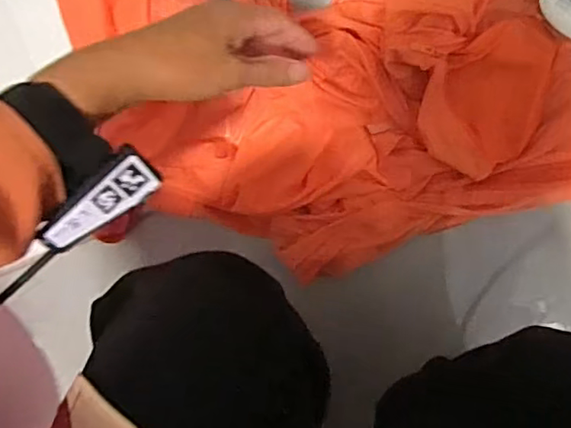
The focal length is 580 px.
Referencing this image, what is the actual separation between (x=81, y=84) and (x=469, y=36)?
31.9 centimetres

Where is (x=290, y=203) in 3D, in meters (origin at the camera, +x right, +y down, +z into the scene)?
(0.005, -0.010, 0.525)

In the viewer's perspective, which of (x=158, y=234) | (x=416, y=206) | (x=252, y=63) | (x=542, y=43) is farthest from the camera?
(x=158, y=234)

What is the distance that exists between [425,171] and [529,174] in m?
0.091

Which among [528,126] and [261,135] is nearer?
[528,126]

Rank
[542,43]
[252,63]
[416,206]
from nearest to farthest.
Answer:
1. [252,63]
2. [542,43]
3. [416,206]

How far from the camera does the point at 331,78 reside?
1.643 ft

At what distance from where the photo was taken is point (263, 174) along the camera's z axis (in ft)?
1.729

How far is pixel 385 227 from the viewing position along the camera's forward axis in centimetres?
53.1

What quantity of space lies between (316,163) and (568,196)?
0.225 meters

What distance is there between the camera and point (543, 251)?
51.5 cm

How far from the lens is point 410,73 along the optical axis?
47.5 cm

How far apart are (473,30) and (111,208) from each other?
325 mm

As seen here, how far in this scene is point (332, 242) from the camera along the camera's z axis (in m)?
0.538

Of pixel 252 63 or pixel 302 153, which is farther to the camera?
pixel 302 153

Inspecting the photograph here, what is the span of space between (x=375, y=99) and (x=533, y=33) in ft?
0.472

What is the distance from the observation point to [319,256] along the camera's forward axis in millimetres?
544

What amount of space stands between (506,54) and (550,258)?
0.627 feet

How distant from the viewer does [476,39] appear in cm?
46.8

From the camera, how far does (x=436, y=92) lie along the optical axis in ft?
1.554

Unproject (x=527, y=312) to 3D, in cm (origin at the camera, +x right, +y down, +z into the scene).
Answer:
(23.0, 9.3, 53.4)

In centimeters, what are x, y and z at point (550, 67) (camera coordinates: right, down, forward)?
(22.4, -12.4, 46.5)

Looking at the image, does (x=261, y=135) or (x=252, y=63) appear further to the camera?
(x=261, y=135)
